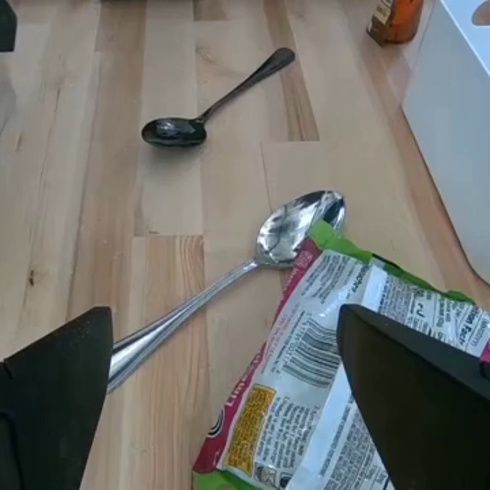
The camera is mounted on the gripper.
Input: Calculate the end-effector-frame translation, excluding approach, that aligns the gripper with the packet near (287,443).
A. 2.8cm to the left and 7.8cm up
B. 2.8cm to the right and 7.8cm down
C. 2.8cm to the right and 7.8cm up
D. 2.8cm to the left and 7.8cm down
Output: B. 2.8cm to the right and 7.8cm down
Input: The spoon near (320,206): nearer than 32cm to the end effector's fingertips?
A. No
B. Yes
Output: B. Yes
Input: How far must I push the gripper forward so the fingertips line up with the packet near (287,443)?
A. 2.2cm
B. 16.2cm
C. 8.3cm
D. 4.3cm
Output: D. 4.3cm
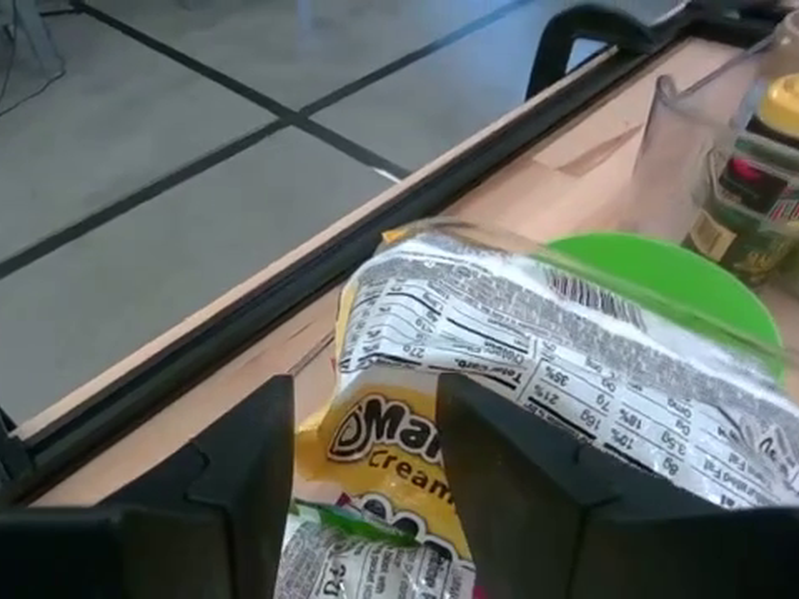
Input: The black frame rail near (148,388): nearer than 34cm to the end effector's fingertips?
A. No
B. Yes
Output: B. Yes
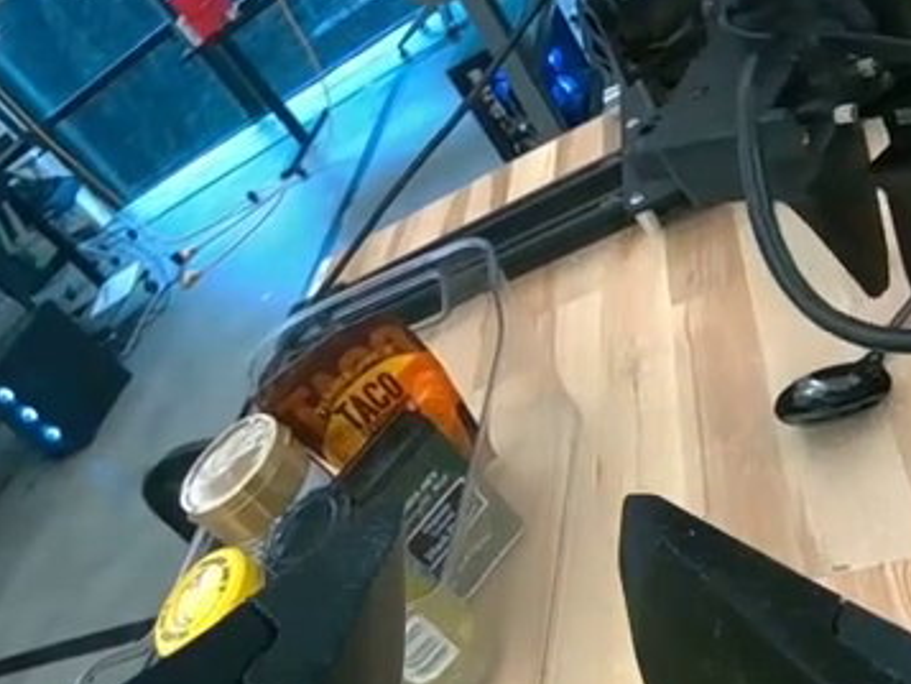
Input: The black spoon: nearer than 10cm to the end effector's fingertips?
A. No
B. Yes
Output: A. No
